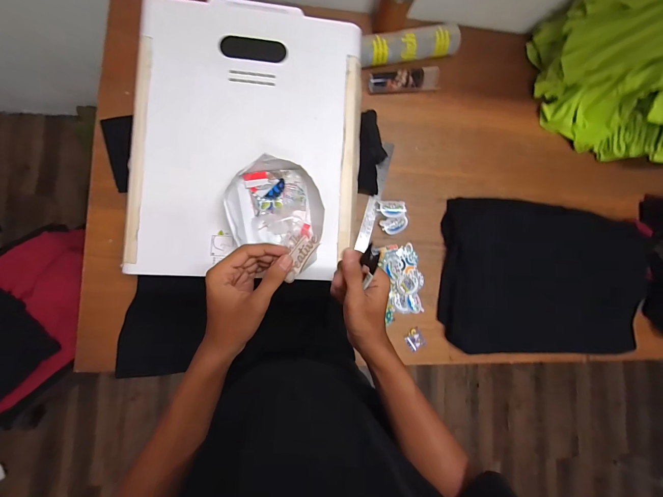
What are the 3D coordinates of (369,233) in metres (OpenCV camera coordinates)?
(0.093, -0.035, 0.730)

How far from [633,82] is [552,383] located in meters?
1.561

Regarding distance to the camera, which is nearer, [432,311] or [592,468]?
[432,311]

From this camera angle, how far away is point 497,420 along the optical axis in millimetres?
1599

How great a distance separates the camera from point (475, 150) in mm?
767

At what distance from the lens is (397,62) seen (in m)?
0.739

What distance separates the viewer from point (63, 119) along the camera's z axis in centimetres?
144.5

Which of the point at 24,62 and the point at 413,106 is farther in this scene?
the point at 24,62

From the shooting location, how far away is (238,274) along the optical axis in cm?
35.3

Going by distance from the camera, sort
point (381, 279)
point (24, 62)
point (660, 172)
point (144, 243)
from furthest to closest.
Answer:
1. point (24, 62)
2. point (660, 172)
3. point (144, 243)
4. point (381, 279)

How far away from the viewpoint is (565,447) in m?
1.643

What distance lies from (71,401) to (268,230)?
145.1cm

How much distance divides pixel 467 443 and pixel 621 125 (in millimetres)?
1529

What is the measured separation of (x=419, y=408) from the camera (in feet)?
1.255

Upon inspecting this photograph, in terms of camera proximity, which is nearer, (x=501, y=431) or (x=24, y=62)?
(x=24, y=62)

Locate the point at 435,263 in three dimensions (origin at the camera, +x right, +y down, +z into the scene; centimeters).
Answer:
(25.6, 3.7, 74.0)

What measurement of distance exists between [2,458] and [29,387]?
2.978 feet

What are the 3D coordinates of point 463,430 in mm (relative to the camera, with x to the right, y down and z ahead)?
(676, 928, 1528)

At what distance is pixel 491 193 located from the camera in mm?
755

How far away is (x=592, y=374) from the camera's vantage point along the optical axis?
1.638 metres

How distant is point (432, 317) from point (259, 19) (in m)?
0.732

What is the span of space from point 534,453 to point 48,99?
3.025 m

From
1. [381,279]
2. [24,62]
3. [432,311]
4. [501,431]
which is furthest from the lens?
[501,431]
